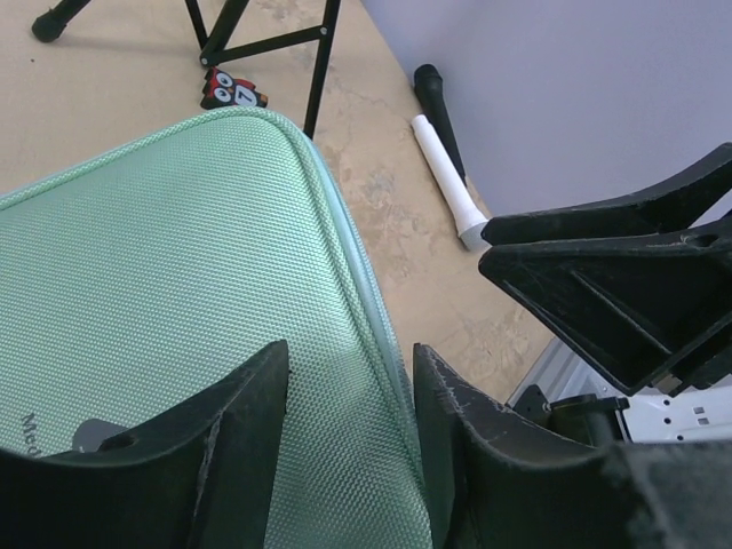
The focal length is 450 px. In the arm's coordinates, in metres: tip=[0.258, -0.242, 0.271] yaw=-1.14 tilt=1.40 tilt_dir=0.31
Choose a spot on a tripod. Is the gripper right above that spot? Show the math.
Tripod: pixel (49, 25)
Where the gripper would land: (341, 355)
Gap right in the picture: about -0.169 m
Gap up in the picture: about 0.333 m
Picture right, in the arm's axes = (cos(yaw), sin(yaw)) = (cos(-1.14), sin(-1.14)) = (0.418, -0.909)
Picture up, in the arm's axes = (-sin(yaw), cos(yaw)) = (0.909, 0.418)
Move = gap right * picture right + gap up * picture up = -0.169 * (0.418, -0.909) + 0.333 * (0.909, 0.418) = (0.232, 0.293) m
Goal = tip + move = (0.258, -0.242) + (0.232, 0.293) = (0.490, 0.051) m
Distance to move = sqrt(0.232^2 + 0.293^2) = 0.374 m
Lined up (within 0.02 m)? 0.374 >= 0.02, so no
